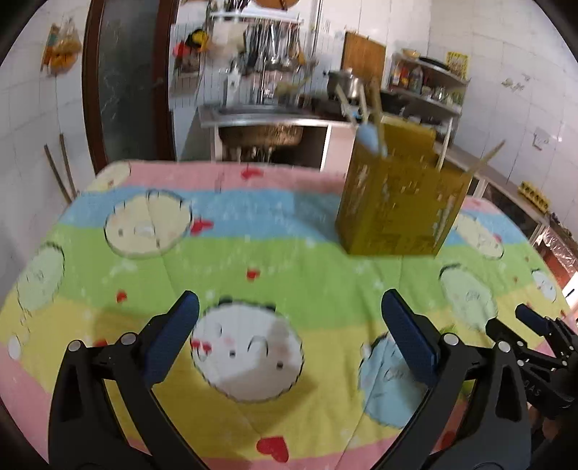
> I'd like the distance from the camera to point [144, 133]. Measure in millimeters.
1144 millimeters.
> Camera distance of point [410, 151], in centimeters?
26.3 centimeters.
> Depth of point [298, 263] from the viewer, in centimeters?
24.5 centimeters.
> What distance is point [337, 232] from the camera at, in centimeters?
29.6 centimeters.
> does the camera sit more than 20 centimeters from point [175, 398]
No.
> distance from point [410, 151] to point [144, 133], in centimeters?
152.0 centimeters.
